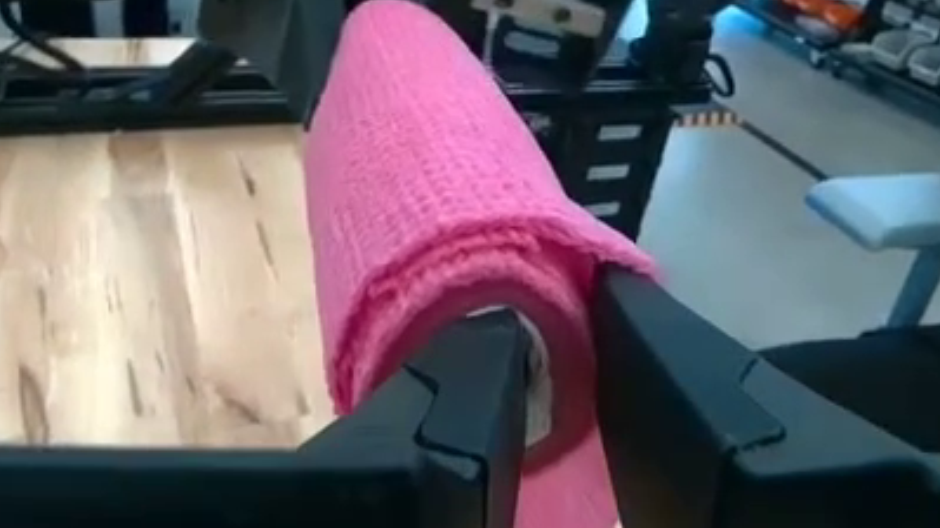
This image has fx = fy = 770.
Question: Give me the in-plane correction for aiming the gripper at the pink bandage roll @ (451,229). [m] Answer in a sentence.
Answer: Getting the TCP in line with the pink bandage roll @ (451,229) takes 0.015 metres left and 0.016 metres up.

